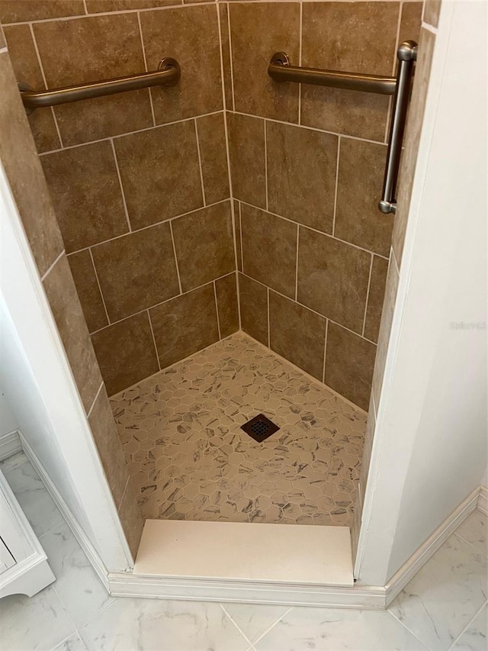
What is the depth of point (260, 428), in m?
1.64
